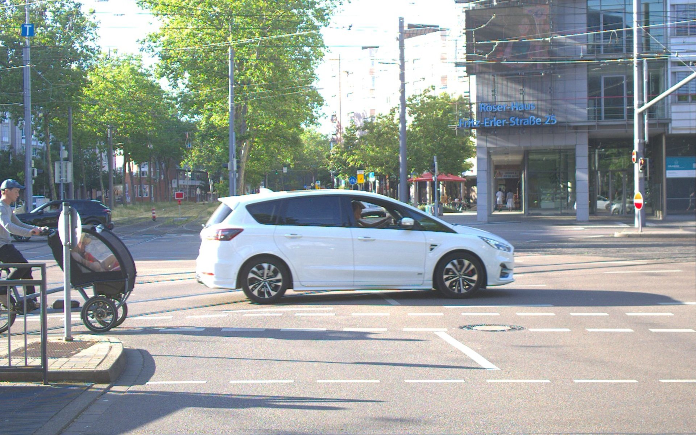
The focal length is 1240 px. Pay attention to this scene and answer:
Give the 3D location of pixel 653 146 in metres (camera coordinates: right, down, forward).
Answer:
(14.45, -3.08, 58.25)

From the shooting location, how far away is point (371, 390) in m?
9.85

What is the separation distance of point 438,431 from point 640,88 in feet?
215

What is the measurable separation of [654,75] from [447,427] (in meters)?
52.0

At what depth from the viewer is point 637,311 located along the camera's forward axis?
16.5 m

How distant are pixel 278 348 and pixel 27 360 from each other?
2719 millimetres

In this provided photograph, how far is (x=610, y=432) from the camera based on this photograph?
8.18 m

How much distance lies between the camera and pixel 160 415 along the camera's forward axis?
8.78 metres

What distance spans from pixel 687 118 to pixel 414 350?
1991 inches

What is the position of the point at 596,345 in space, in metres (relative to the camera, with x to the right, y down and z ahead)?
(2.63, 1.37, 12.99)

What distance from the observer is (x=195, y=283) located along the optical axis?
17891mm

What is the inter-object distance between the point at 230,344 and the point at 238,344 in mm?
92

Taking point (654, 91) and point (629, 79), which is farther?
point (629, 79)

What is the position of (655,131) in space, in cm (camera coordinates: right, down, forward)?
(1546, -405, 6196)

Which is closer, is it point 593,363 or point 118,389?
point 118,389

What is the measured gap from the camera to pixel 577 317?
1568 cm

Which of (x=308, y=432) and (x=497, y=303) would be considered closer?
(x=308, y=432)

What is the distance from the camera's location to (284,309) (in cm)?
1713

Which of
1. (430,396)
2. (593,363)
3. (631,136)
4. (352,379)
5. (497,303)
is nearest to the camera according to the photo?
(430,396)

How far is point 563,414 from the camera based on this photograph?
8774mm

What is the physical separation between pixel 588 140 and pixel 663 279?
137 ft

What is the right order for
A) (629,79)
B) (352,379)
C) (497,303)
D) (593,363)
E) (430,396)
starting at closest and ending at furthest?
(430,396)
(352,379)
(593,363)
(497,303)
(629,79)

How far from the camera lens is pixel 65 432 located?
8.13m
